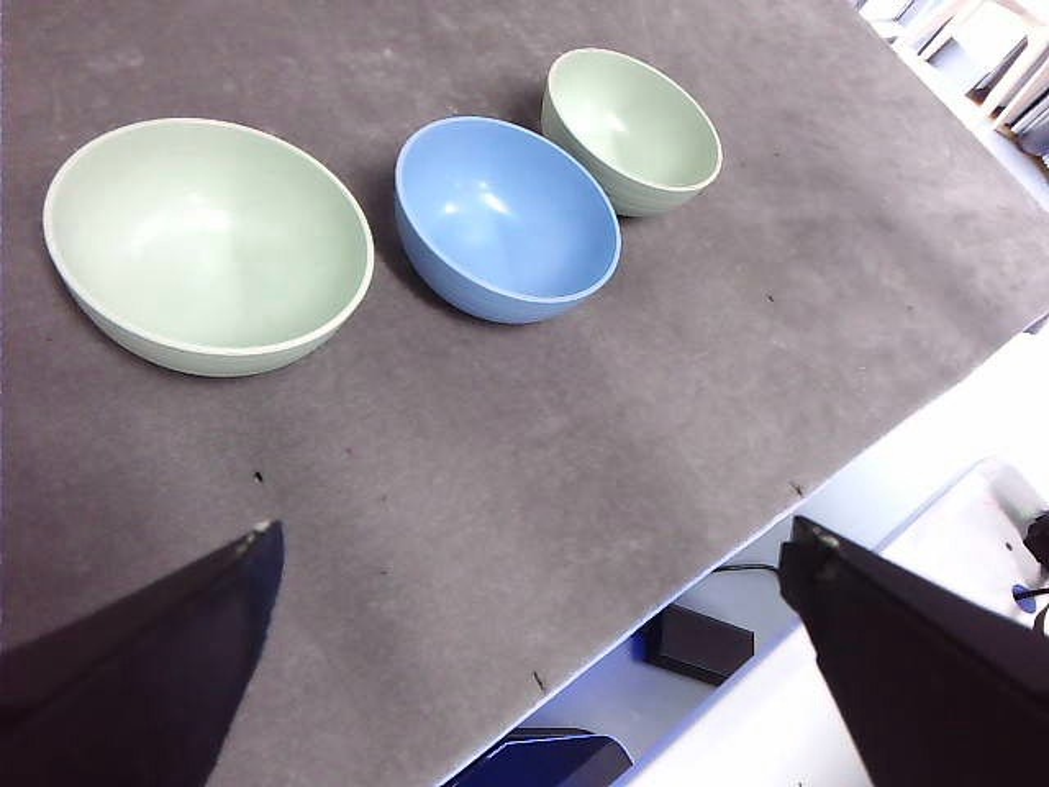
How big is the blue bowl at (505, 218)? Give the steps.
Actual span ~ 13.5 cm
Opposite edges: (395, 220), (617, 220)
Span in pixels = 617 - 395 = 222 px
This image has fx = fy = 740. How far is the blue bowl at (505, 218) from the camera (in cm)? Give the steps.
Depth = focal length * actual span / span in pixels = 740 * 13.5 / 222 = 45.0 cm
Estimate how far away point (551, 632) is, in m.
0.104
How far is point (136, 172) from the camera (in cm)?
35.5
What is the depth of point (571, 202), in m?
0.470
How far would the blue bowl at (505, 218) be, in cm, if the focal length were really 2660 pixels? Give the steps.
Depth = focal length * actual span / span in pixels = 2660 * 13.5 / 222 = 161.8 cm
